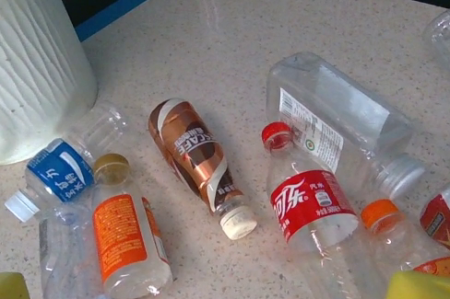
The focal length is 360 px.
Tapping the red cap at pixel (x=276, y=127) on its right side as the camera sees it: will that move the red cap at pixel (x=276, y=127) away from the brown bottle at pixel (x=185, y=143)?
No.
After a quarter turn counterclockwise, is the brown bottle at pixel (x=185, y=143) above or below the red cap at pixel (x=276, y=127)?
Below.
